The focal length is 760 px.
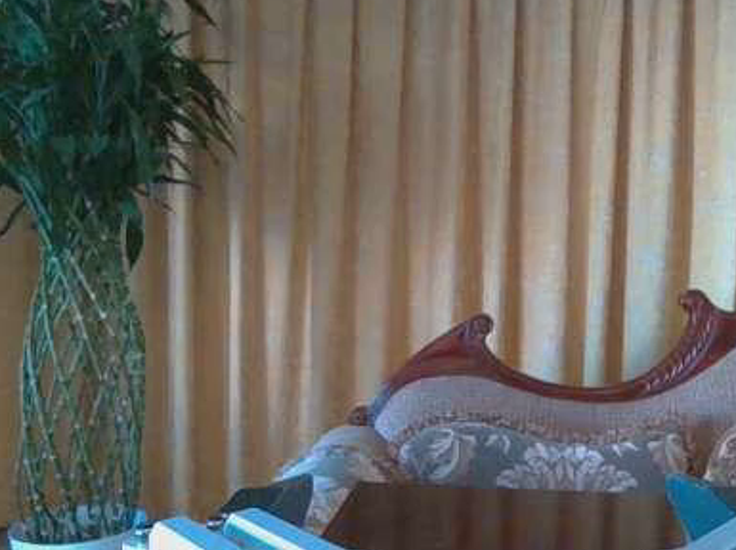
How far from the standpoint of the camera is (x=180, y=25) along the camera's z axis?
8.563 ft

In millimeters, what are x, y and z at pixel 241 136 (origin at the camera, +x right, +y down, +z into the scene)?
(-412, -459, 2593)

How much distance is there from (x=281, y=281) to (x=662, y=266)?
1.27 metres

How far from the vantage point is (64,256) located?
76.76 inches

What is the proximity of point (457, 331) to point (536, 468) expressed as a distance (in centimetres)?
45.4

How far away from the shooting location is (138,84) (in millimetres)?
1766

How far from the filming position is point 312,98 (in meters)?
2.56

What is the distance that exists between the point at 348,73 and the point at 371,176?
347 mm

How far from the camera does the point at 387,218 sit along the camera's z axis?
8.306 ft

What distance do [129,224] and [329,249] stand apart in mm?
671

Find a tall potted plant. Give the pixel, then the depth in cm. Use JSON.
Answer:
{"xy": [81, 230], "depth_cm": 196.3}

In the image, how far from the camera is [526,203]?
2.45 metres

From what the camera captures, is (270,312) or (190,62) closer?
(190,62)

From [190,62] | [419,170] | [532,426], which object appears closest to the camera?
[532,426]

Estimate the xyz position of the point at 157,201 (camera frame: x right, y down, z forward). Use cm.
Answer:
(-64.3, -22.5, 242.8)

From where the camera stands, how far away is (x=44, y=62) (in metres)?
1.83

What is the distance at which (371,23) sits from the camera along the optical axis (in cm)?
252.4

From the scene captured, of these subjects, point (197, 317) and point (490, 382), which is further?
point (197, 317)
